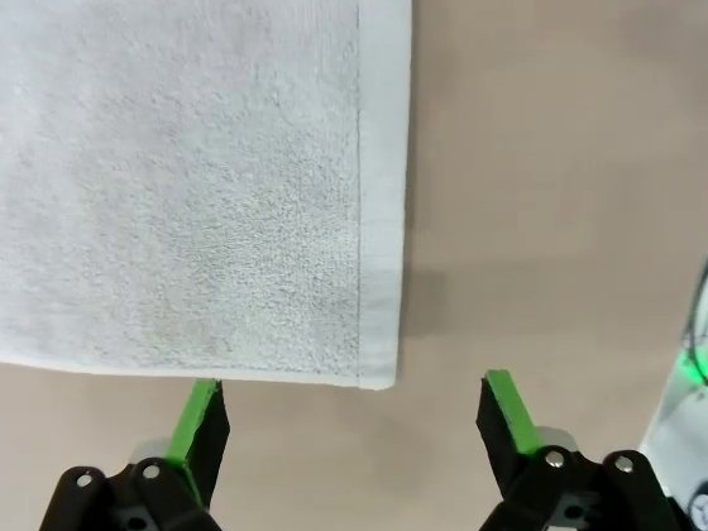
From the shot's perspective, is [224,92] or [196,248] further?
[196,248]

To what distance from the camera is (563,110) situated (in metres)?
0.151

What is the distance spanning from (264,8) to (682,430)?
49.4cm

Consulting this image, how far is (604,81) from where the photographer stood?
14.6 centimetres

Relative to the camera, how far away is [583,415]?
0.680ft

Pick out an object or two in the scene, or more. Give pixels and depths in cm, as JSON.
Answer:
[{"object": "tan table", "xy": [556, 176], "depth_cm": 16.1}]

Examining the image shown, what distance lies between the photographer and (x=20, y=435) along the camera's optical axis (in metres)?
0.227

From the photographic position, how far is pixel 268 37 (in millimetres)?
144

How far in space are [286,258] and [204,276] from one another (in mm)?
35

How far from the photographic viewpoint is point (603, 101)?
0.490ft

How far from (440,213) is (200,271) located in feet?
0.319

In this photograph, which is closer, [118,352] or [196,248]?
[196,248]

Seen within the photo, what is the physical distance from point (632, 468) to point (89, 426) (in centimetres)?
25.4

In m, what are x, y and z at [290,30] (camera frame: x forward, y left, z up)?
(0.143, 0.022, 0.080)

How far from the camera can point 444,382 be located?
0.198m

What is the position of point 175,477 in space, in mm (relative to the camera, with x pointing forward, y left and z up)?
(91, 40, -48)

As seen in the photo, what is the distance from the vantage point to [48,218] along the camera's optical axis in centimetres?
16.9

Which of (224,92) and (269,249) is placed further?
(269,249)
